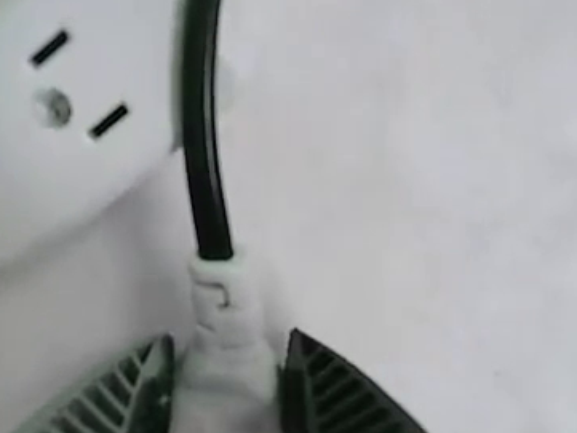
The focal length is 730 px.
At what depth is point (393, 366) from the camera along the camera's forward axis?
0.127 m

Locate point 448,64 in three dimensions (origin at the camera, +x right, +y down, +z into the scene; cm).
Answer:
(2.3, -2.2, 10.9)

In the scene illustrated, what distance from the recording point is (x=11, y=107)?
0.090m

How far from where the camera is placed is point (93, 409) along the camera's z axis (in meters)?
0.102

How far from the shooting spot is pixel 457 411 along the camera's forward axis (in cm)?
13.0

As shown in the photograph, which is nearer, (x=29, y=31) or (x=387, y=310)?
(x=29, y=31)

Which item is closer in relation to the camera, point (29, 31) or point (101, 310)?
point (29, 31)

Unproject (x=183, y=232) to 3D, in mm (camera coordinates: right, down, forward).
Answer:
(-17, 3, 116)

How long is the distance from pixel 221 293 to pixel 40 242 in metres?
0.026

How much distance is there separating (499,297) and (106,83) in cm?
7.3

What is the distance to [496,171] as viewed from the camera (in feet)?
0.378

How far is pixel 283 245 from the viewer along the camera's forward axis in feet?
0.386

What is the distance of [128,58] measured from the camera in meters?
0.089

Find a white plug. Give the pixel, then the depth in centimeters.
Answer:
(221, 321), 10.6 centimeters

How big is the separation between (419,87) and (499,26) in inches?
0.54

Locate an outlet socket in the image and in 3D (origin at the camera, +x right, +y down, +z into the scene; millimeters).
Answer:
(42, 103), at (-31, -15, 90)

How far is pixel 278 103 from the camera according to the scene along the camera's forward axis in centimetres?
11.0

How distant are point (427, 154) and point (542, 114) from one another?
0.017 meters
